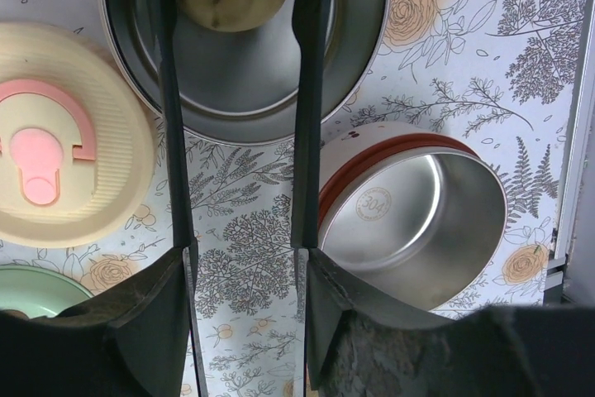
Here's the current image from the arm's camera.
Query: In this picture, how far from the camera is the steel bowl seen at x=413, y=207 in mm? No need to be exact.
Result: ~243 millimeters.
Query: In this picture, how far from the camera is the green lid in mm? No need to be exact.
Result: ~214 millimeters.
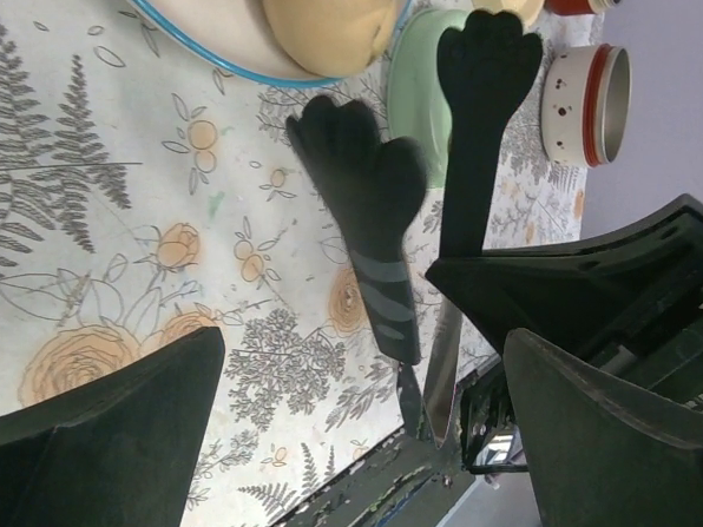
Query: In this picture, how far from the camera is the white plate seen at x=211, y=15 in mm? No need to be exact.
Result: ~179 millimeters.
